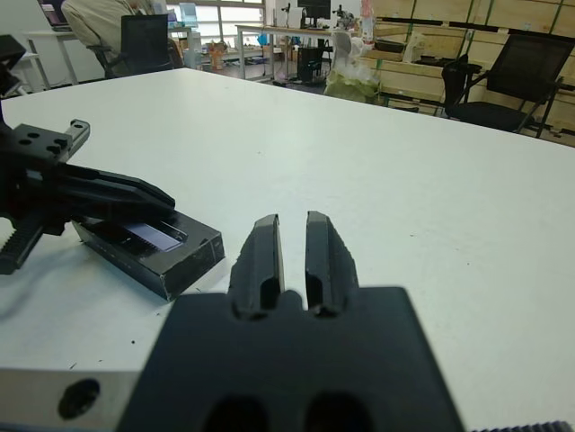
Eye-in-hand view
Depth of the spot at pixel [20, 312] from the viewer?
Approximately 6.5 in.
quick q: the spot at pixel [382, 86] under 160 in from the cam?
Yes.
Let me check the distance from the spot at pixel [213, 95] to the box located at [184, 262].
Approximately 23.6 in.
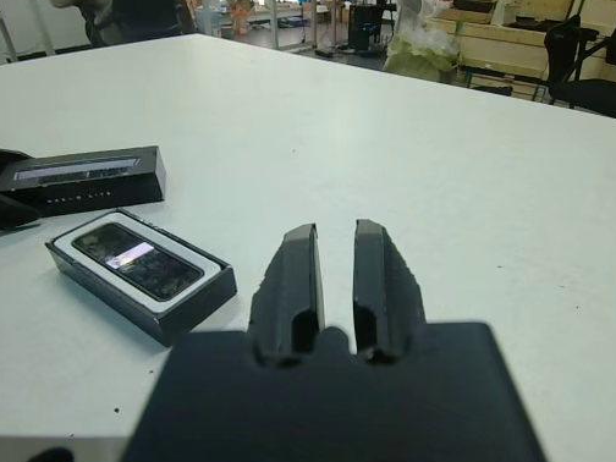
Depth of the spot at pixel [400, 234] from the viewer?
Approximately 10.4 in.
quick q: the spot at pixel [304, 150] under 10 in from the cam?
No.
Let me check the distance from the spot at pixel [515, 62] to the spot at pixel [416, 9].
Approximately 28.3 in.
